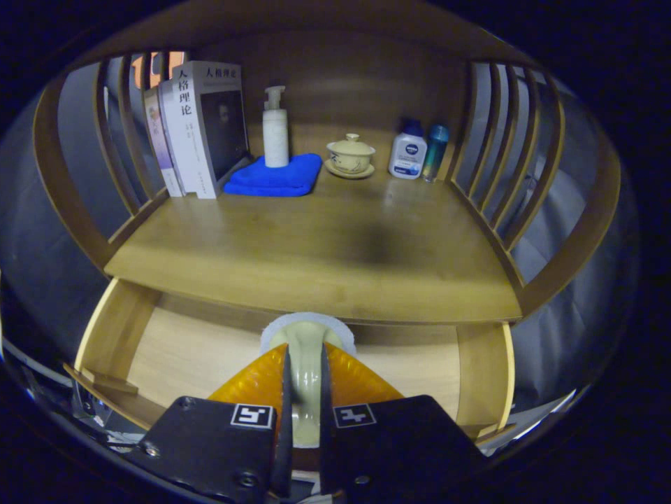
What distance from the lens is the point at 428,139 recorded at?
0.349 meters

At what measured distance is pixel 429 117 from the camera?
32.0 centimetres

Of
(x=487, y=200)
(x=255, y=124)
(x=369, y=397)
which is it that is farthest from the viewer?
(x=255, y=124)

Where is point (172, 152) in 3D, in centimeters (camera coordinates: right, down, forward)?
(-23.4, -17.3, 23.6)

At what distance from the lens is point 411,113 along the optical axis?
0.321 meters

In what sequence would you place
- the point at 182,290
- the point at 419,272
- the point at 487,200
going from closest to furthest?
the point at 182,290, the point at 419,272, the point at 487,200

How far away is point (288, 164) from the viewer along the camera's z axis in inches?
14.64

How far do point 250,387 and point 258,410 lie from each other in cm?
2.3

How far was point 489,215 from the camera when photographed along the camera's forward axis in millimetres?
280

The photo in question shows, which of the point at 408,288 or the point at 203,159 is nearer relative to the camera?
the point at 408,288

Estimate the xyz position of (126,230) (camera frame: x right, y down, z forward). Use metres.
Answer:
(-0.297, -0.038, 0.216)

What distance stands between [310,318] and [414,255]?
151mm

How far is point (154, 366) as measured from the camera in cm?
19.6

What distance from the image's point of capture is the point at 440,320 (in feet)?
0.608

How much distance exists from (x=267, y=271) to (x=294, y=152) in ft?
1.037

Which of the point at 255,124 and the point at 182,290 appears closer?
the point at 182,290

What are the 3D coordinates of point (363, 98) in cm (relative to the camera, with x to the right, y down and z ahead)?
(6.1, -31.3, 30.7)

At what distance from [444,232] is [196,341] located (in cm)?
38.9

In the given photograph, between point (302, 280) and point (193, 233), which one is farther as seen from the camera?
point (193, 233)

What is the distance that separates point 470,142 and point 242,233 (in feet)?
1.378

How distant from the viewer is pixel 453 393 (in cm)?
21.3

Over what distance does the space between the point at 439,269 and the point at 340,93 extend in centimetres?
36.3

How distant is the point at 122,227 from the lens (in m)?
0.210
